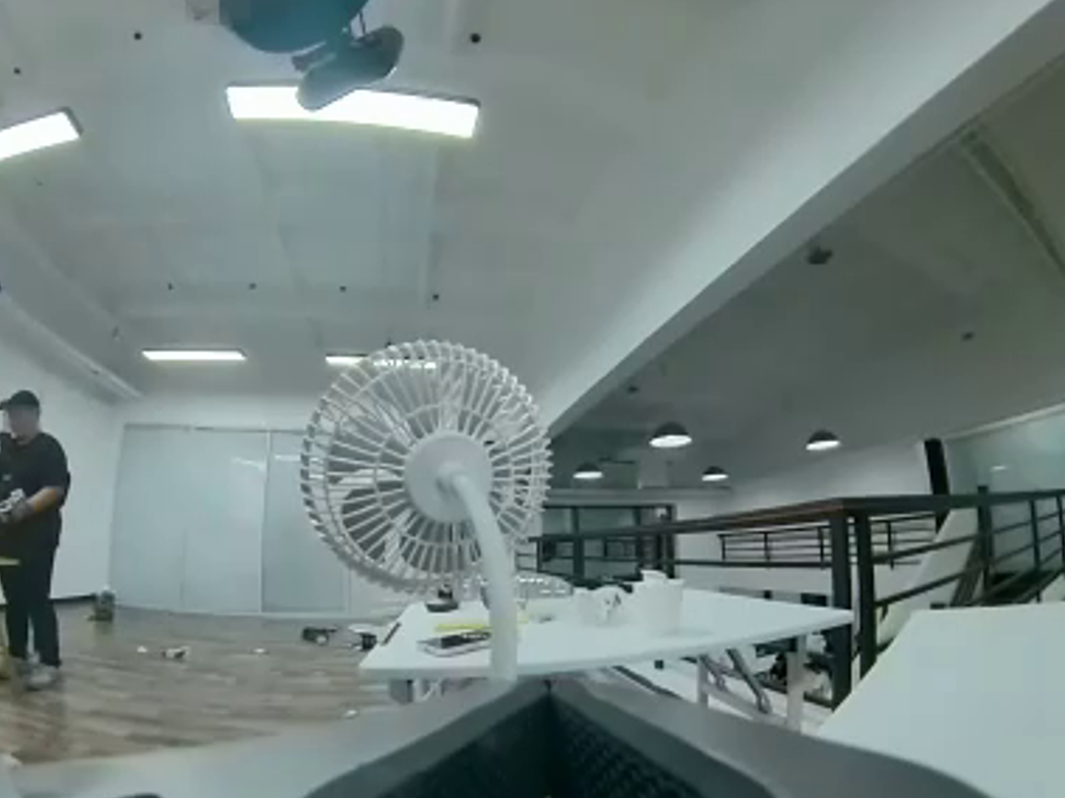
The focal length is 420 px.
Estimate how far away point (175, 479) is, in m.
4.07
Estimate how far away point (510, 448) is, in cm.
24.3
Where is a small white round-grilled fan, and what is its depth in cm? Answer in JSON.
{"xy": [422, 453], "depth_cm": 21.0}
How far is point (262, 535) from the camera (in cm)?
433.3
